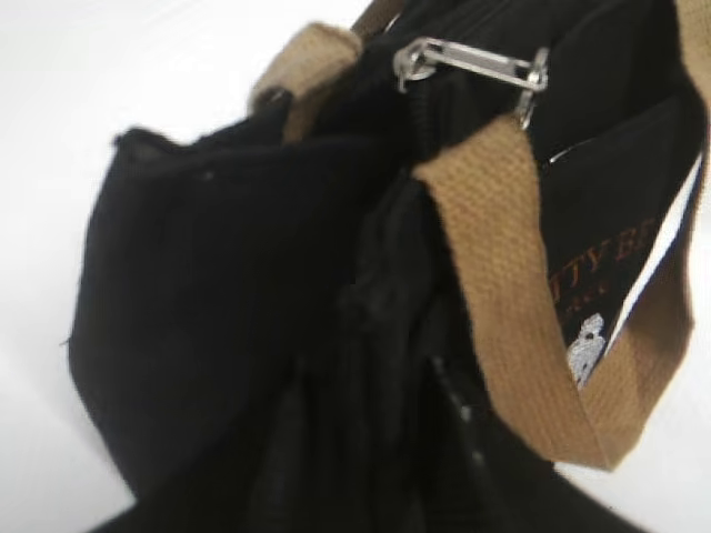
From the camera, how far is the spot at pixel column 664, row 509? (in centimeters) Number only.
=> 20
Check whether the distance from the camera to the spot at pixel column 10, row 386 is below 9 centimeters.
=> Nope
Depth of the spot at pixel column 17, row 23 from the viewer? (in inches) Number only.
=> 13
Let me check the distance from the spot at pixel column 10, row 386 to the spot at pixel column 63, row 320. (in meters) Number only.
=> 0.03
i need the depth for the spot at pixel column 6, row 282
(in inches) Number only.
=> 9
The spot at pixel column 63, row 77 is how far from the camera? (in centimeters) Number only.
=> 31
